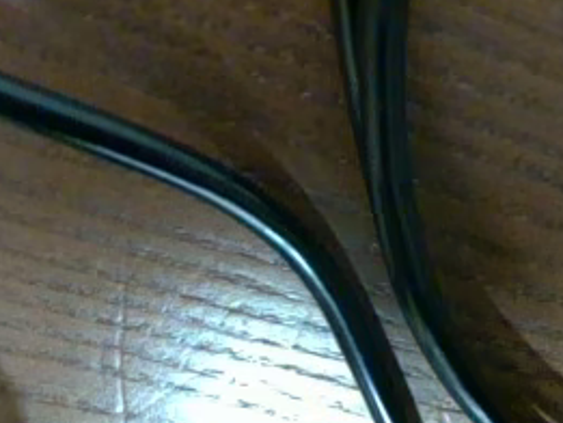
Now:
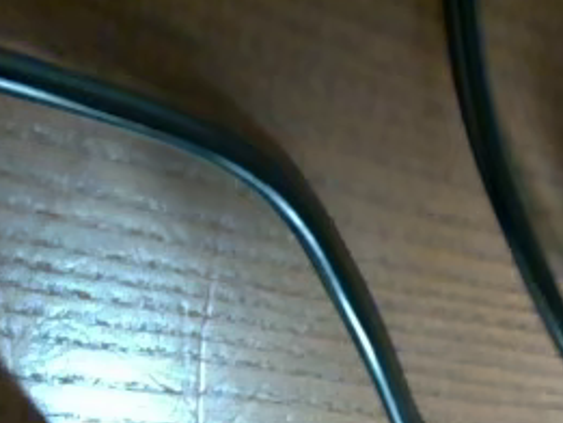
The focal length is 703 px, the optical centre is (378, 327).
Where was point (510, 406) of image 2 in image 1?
out of view
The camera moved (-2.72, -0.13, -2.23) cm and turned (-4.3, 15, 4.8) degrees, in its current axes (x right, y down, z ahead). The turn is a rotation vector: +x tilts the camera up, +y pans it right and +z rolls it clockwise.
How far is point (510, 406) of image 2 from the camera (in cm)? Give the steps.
In image 1: out of view, so can't triangulate
Depth ≈ 12.6 cm
